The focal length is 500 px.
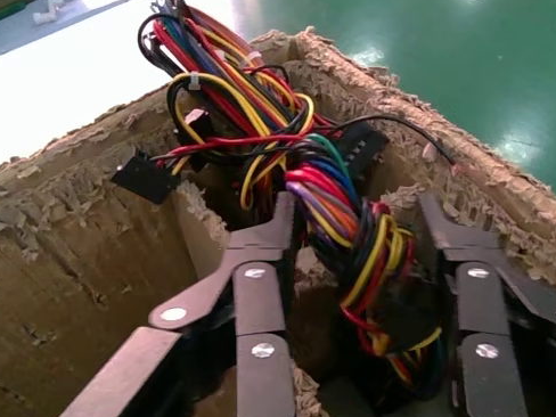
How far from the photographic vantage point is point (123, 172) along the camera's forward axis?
0.202 m

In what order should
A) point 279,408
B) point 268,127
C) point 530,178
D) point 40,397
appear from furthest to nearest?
point 40,397 → point 268,127 → point 530,178 → point 279,408

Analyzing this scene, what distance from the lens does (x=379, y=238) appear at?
0.499 ft

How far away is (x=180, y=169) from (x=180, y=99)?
0.029 meters

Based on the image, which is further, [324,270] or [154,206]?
[154,206]

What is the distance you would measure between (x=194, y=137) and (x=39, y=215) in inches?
2.89

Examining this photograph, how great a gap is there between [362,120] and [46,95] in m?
0.639

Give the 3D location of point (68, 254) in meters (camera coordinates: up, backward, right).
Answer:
(-0.021, -0.235, -0.094)

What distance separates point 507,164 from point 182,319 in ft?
0.403

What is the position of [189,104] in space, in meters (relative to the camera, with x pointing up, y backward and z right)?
(0.044, -0.215, -0.037)

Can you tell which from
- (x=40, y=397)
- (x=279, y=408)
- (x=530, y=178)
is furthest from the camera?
(x=40, y=397)

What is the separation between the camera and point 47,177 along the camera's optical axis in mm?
211

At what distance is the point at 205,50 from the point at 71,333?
161 millimetres

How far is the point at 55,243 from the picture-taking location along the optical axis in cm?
22.7

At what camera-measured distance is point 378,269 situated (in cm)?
15.4

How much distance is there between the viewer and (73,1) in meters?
1.523

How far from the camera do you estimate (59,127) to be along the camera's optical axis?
66.4 centimetres

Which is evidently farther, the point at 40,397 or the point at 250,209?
the point at 40,397

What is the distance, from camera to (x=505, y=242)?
0.552ft

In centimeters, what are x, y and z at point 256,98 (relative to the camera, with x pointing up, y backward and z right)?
(4.5, -20.2, -0.8)

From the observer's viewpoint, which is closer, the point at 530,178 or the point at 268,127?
the point at 530,178

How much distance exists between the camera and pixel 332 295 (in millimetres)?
188

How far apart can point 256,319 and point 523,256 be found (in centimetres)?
10.8
